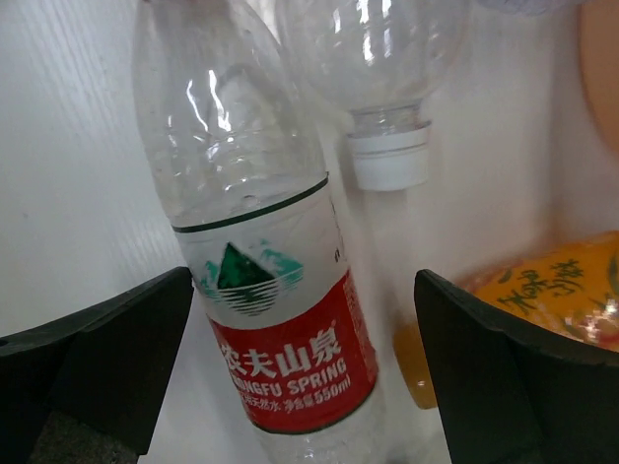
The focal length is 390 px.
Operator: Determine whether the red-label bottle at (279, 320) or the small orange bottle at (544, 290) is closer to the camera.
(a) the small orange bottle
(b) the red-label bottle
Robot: b
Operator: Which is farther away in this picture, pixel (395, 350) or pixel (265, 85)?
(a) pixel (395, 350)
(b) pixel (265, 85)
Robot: a
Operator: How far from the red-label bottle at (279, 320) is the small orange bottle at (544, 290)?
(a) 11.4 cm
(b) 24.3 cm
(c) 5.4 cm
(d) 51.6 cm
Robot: a
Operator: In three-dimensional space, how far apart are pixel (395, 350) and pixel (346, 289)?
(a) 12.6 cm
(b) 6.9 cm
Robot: b
